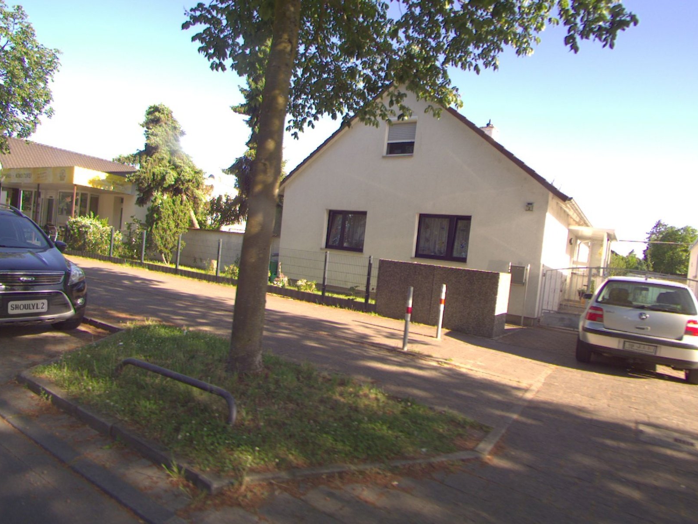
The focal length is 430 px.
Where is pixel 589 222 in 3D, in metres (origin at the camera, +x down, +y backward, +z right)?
(-1.21, -13.33, 7.61)

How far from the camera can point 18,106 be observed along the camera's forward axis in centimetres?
1749

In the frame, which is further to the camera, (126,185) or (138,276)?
(126,185)

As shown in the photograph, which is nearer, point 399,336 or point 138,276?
point 399,336

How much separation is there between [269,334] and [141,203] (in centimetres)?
1449

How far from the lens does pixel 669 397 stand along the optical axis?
209 inches

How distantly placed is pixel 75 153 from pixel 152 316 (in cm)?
3614

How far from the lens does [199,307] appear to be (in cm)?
890

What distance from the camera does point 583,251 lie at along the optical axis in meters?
17.7

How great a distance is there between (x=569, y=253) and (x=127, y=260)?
16.6 meters

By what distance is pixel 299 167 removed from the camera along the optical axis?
14.6m

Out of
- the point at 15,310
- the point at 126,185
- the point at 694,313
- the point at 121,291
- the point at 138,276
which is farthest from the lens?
the point at 126,185

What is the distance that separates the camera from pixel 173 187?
18.9 m

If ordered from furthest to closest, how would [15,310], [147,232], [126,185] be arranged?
1. [126,185]
2. [147,232]
3. [15,310]

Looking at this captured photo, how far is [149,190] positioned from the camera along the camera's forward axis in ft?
60.2

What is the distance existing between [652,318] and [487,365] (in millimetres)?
2461

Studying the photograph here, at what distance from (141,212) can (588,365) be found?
20.0m

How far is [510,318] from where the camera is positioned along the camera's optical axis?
1080 centimetres

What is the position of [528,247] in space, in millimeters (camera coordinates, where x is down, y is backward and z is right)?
(-345, -10571, 4487)

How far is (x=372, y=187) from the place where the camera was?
13208mm

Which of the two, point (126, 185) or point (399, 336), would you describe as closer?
point (399, 336)

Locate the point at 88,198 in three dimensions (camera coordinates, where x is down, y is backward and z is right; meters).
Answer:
(-3.01, -22.03, -12.91)

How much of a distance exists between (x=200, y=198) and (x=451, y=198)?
1082cm
